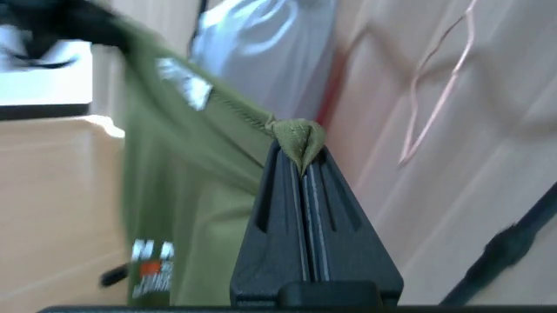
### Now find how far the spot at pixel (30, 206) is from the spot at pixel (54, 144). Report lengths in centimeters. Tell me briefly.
Approximately 42.8 centimetres.

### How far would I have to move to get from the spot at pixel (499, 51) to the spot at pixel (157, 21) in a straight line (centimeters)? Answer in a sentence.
It's about 98.5 centimetres.

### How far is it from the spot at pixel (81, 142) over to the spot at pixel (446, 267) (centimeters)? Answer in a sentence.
It's about 164.0 centimetres.

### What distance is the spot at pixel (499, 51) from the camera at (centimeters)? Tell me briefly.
Looks like 45.8 centimetres.

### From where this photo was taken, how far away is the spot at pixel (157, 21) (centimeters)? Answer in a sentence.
It's 98.0 centimetres away.

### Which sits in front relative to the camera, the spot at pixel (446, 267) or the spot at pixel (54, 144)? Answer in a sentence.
It looks like the spot at pixel (446, 267) is nearer.

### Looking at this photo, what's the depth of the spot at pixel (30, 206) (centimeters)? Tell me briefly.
Approximately 107.4 centimetres.

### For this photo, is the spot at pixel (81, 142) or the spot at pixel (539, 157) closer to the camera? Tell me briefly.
the spot at pixel (539, 157)

